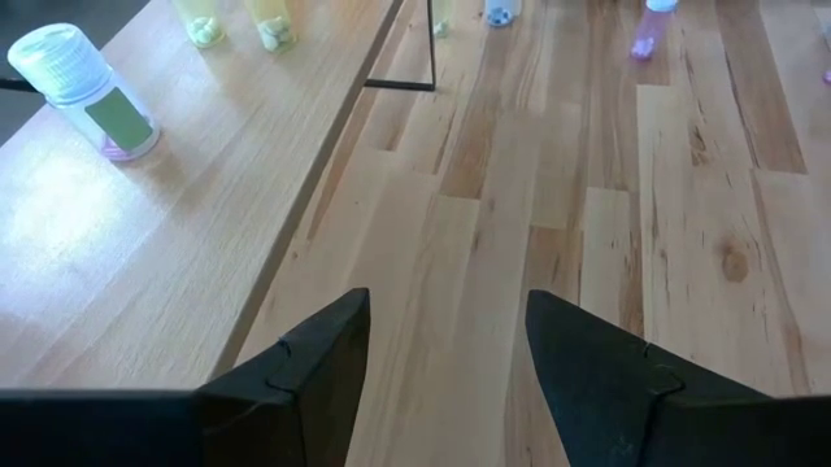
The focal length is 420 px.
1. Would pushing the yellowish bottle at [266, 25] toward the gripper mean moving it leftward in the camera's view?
No
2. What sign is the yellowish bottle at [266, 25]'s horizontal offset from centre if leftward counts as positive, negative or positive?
Positive
